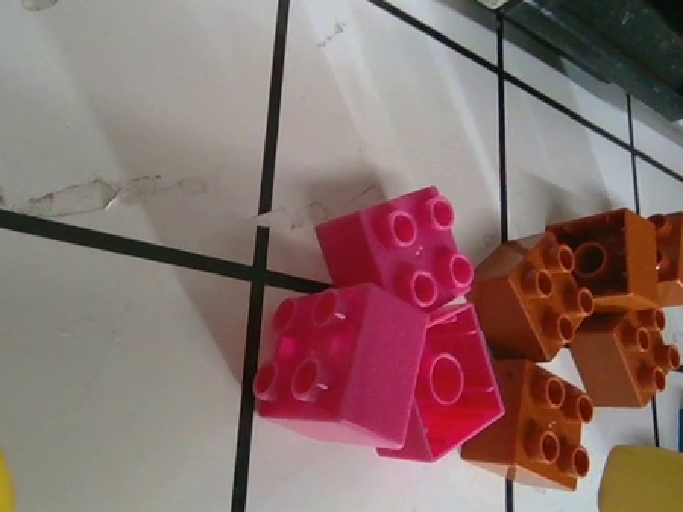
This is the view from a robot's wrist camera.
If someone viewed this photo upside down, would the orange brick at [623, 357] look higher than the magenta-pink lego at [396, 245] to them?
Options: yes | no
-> yes
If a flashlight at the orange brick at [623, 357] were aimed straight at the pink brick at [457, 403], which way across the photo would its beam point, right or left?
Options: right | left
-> left
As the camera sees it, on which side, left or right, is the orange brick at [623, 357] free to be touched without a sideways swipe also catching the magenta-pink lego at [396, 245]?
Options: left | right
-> right
